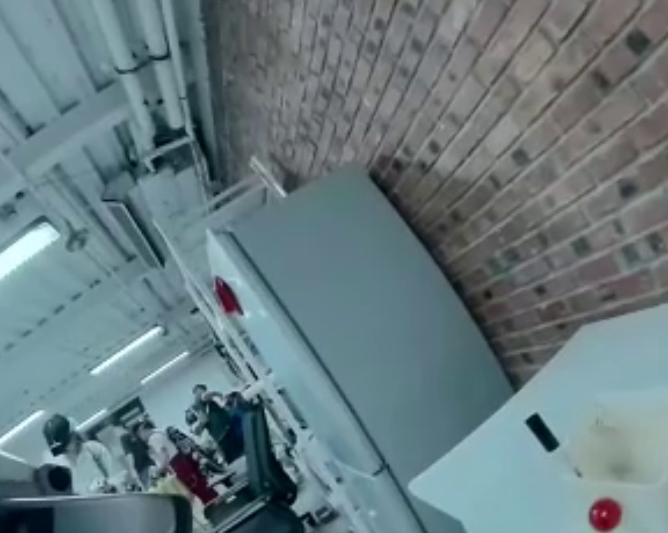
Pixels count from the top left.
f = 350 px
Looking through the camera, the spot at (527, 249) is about 93 centimetres away.
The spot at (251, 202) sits 182 centimetres from the camera.
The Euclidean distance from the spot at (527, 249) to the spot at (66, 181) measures 251 centimetres.
